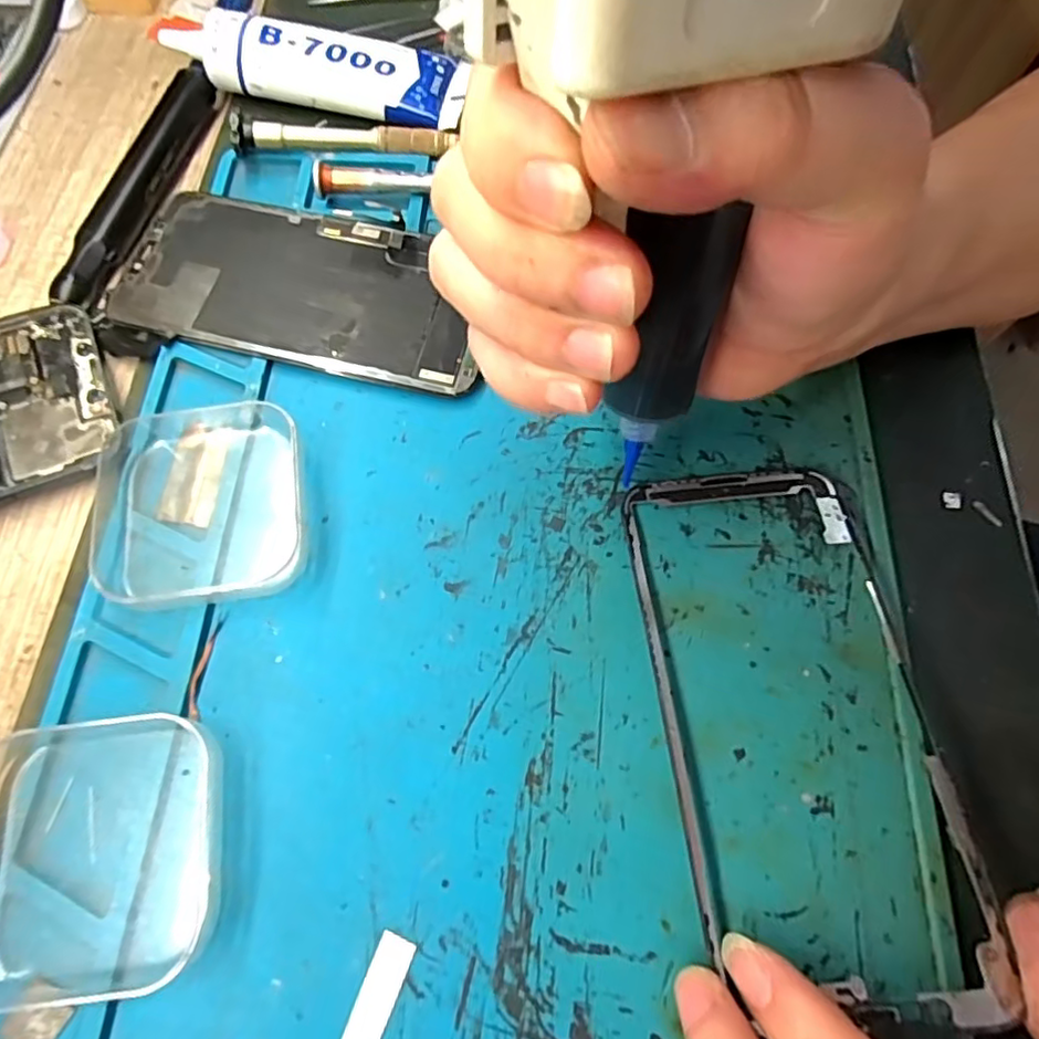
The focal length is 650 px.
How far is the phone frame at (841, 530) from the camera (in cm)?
17.8
